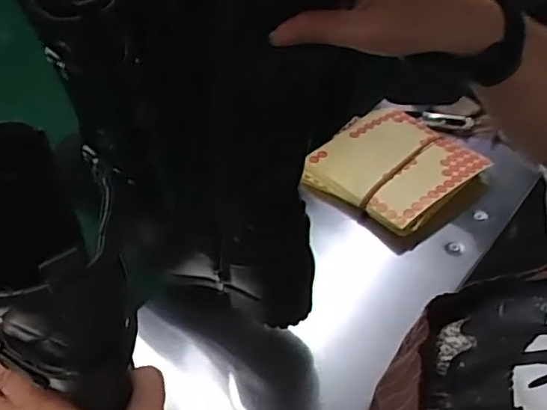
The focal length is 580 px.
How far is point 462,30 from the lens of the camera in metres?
0.365

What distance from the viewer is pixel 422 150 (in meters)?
0.748

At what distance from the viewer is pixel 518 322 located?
0.310 meters

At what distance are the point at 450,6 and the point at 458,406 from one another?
23.0cm

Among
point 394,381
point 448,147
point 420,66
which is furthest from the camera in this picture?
point 448,147

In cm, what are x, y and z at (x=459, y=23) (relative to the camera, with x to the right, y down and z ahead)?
(11.5, -11.2, 36.1)

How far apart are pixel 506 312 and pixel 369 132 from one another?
490 millimetres

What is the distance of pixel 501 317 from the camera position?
317mm

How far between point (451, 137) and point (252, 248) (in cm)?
43.2

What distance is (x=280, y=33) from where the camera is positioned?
1.197 ft

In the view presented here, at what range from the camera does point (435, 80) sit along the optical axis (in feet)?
1.355

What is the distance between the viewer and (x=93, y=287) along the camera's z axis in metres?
0.242

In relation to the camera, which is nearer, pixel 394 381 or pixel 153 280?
pixel 394 381

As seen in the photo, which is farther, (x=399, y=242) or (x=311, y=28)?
(x=399, y=242)

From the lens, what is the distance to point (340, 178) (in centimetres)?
71.4

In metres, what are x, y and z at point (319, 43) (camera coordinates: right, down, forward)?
(0.029, -0.103, 0.370)

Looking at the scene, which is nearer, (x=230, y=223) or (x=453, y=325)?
(x=453, y=325)

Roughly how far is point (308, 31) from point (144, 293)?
338mm

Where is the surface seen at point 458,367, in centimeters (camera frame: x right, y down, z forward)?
(9.8, 8.7, 31.0)

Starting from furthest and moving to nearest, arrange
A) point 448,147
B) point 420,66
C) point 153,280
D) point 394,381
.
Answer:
point 448,147, point 153,280, point 420,66, point 394,381

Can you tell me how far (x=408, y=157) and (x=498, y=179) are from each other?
0.127 meters

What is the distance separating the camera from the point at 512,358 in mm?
282

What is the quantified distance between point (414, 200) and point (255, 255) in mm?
265
